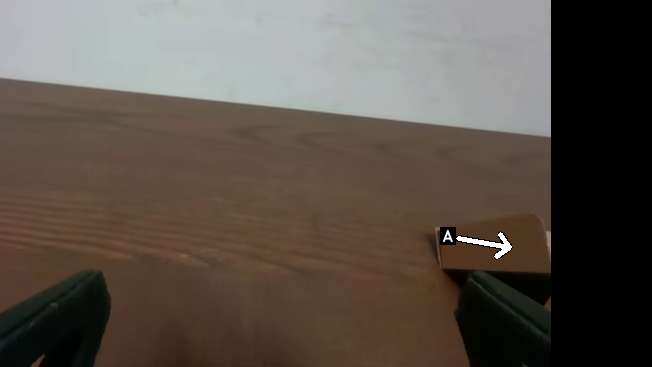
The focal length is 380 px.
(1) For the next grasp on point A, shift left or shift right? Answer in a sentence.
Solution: The answer is right.
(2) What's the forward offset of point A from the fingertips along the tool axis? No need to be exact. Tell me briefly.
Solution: About 14 centimetres along the axis.
